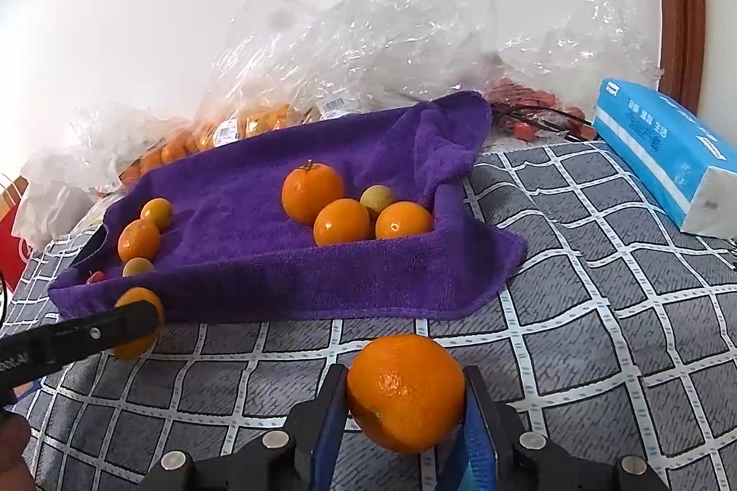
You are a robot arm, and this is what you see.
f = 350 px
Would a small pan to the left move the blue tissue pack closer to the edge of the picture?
Yes
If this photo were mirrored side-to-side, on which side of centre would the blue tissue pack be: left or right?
Left
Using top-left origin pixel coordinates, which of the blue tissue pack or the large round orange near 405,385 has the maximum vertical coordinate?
The large round orange
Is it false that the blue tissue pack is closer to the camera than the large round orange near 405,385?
Yes
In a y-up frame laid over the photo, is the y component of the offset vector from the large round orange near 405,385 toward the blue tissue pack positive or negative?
Positive
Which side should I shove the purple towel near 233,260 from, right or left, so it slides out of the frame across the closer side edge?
Right
